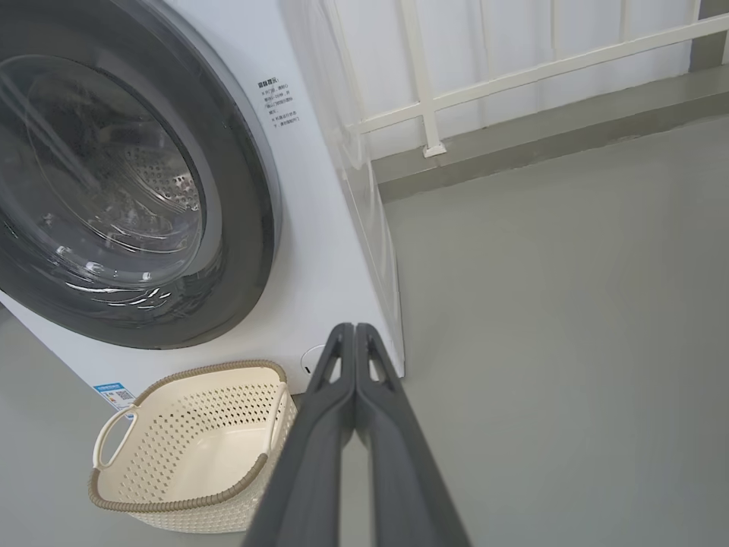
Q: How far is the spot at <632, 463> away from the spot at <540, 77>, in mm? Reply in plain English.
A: Straight line: 1008 millimetres.
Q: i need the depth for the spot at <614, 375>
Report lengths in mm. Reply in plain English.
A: I'd estimate 508 millimetres.
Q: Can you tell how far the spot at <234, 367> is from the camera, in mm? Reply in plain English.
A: Depth: 575 millimetres.
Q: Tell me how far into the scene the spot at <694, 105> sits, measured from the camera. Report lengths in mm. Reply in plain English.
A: Close to 1002 millimetres.
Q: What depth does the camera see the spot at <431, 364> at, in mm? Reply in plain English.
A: Close to 616 millimetres.
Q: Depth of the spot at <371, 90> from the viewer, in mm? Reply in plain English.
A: Close to 1062 millimetres.
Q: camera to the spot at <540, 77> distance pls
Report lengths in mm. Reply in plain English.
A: 1050 millimetres from the camera.
